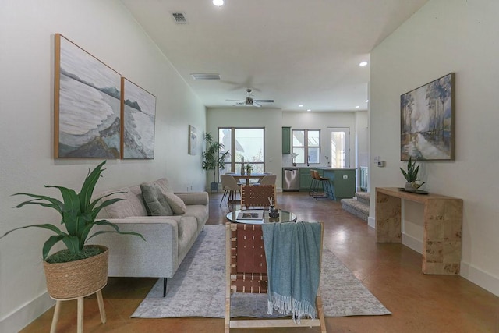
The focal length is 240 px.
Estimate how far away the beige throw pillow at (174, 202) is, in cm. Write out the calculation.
Opposite edges: (169, 192), (182, 214)
Actual size ≈ 33.2 cm
Size in the image = √((182 − 169)² + (214 − 192)²) = 26 px
Depth = focal length × actual size / size in the image = 240 × 33.2 / 26 = 306.5 cm
